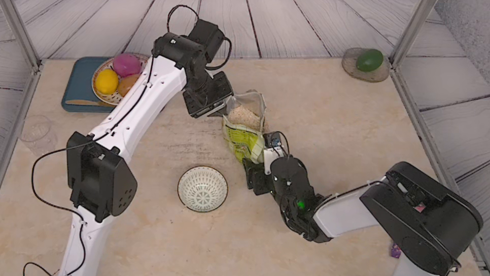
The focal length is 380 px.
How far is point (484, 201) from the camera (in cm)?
90.9
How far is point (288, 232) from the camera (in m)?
0.883
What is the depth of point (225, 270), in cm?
83.2
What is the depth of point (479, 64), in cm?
92.3
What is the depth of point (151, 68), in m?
0.620
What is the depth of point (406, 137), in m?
1.050
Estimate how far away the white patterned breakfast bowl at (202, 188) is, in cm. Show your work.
Opposite edges: (184, 206), (219, 171)
Actual size: about 11.8 cm
Size in the image = sqrt((219 - 184)^2 + (206 - 171)^2) = 49 px
Depth = focal length * actual size / size in the image = 380 * 11.8 / 49 = 91.5 cm
